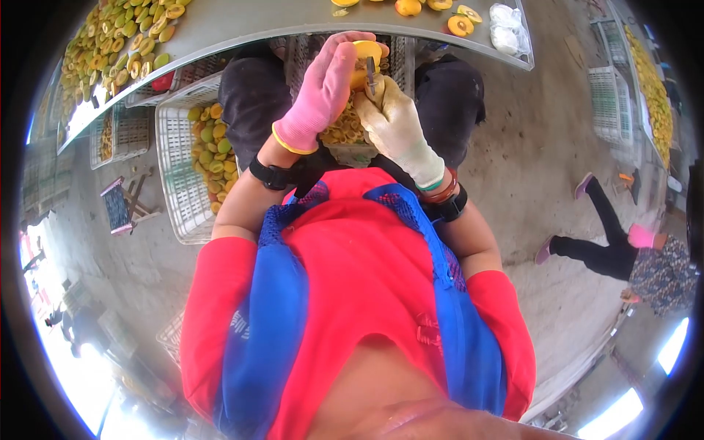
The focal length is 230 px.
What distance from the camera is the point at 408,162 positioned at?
26.4 cm

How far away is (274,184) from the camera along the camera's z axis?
0.938 feet

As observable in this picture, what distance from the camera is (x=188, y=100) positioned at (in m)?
0.558

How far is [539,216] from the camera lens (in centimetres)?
97.5

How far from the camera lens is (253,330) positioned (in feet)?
0.483

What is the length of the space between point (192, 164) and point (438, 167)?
89.6 centimetres

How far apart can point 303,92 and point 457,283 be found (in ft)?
0.932

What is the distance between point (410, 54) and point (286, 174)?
50.3 centimetres

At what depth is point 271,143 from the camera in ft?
0.852

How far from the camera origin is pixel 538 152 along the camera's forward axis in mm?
865

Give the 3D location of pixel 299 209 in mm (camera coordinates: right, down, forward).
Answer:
(-97, -13, 338)

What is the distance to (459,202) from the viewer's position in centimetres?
29.6

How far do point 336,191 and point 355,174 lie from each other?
0.060 metres

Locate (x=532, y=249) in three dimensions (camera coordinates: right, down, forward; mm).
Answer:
(1001, 184, 1034)

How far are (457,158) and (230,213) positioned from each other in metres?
0.430

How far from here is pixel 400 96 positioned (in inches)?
8.99

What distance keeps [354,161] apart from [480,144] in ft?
1.833

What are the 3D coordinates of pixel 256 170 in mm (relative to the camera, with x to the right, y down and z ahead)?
(-141, -64, 273)
